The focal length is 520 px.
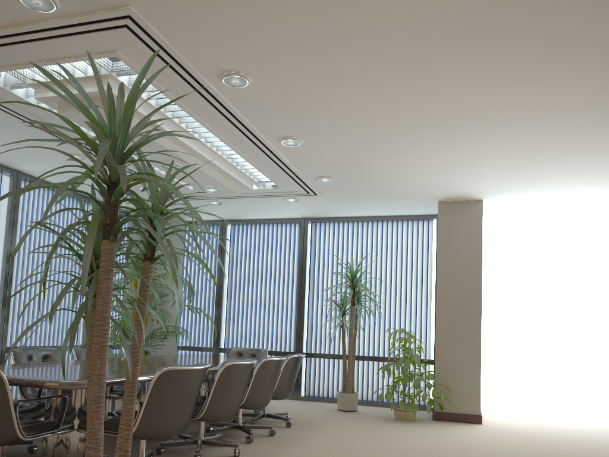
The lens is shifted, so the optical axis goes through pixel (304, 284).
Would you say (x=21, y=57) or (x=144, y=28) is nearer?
(x=144, y=28)

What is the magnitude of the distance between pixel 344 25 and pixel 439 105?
4.52 feet

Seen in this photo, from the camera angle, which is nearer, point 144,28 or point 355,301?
point 144,28

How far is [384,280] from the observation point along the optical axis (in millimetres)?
8480

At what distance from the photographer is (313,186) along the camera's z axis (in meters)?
6.93

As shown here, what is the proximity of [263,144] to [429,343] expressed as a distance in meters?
4.35

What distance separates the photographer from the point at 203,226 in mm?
9557

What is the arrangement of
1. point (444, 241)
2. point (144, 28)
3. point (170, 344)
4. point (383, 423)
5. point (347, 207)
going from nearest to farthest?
1. point (144, 28)
2. point (383, 423)
3. point (444, 241)
4. point (347, 207)
5. point (170, 344)

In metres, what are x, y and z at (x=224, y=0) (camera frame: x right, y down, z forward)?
(-0.47, -1.66, 3.07)

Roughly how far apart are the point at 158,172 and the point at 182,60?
2.97m

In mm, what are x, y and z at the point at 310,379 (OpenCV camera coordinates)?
(104, 1594, 8746)

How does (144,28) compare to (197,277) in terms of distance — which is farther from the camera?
(197,277)

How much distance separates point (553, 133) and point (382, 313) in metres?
4.22

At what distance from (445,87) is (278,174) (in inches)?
110

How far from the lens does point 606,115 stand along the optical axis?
4404 millimetres

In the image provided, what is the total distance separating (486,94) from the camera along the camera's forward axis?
4107 millimetres

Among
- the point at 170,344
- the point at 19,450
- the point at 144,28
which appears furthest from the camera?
the point at 170,344

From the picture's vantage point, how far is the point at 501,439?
598 centimetres

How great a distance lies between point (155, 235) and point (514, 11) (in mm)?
2666

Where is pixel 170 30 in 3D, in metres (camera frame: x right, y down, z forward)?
(-0.87, -1.64, 3.40)

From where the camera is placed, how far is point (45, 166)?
6541 mm

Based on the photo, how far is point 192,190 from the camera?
7.33m

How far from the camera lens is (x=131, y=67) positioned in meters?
3.89
